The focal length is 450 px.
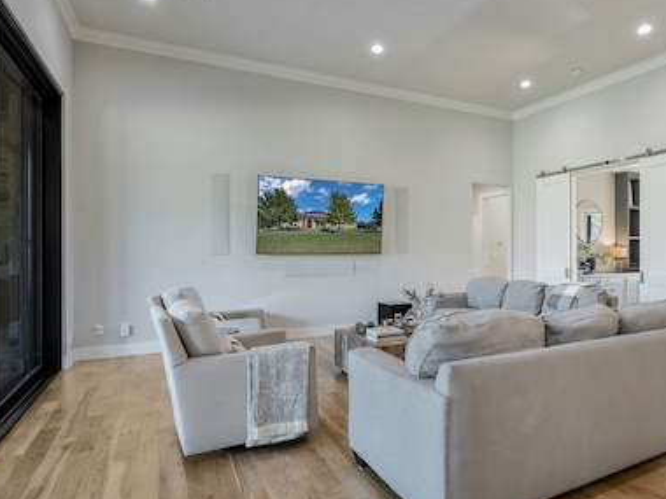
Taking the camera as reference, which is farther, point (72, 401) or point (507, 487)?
point (72, 401)

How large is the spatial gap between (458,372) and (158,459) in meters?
1.93

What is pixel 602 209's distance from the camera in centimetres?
669

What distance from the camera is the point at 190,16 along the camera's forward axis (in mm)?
4737

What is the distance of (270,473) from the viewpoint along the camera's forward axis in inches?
98.1

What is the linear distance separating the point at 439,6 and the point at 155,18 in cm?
282

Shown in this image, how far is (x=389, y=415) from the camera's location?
2.05 meters

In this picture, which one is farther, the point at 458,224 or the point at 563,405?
the point at 458,224

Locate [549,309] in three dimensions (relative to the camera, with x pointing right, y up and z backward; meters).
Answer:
(2.28, -0.63, -4.44)

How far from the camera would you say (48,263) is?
4.64 m

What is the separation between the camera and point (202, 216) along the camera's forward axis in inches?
221

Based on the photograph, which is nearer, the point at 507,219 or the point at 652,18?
the point at 652,18

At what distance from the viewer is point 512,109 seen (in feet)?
23.5

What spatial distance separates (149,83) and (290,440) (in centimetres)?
434

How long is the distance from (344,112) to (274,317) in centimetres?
292

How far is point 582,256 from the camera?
6504 millimetres

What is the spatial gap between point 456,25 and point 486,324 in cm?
374

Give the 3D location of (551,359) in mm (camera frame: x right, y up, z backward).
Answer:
(964, -486, -1859)

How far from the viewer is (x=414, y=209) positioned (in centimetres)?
665

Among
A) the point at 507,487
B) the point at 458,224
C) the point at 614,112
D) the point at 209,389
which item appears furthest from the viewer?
the point at 458,224

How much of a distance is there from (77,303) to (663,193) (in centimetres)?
672

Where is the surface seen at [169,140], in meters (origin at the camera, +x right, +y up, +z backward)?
(-1.80, 1.23, -5.47)

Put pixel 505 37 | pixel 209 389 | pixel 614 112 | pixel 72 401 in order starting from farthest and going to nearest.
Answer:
1. pixel 614 112
2. pixel 505 37
3. pixel 72 401
4. pixel 209 389
